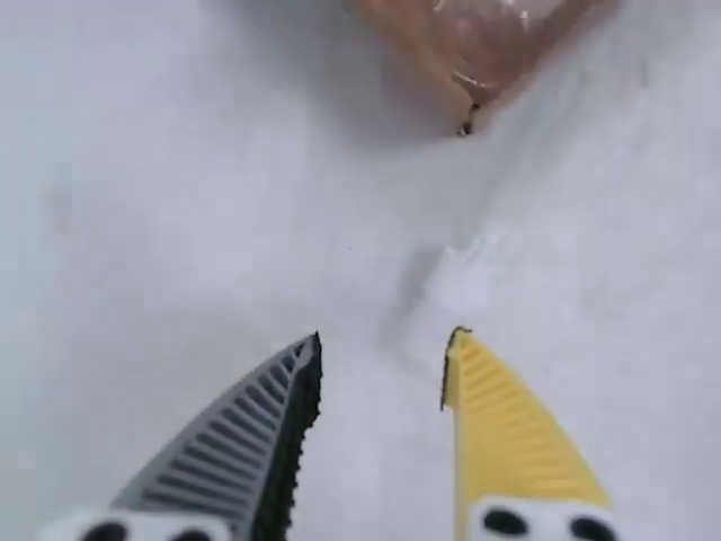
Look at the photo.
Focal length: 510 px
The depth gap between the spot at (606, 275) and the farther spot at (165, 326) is 0.043 meters.
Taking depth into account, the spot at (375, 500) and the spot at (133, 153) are 0.182 meters apart.
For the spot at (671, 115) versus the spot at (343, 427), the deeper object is the spot at (343, 427).
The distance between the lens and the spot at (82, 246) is 0.235 meters.
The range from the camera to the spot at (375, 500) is 0.214 meters.
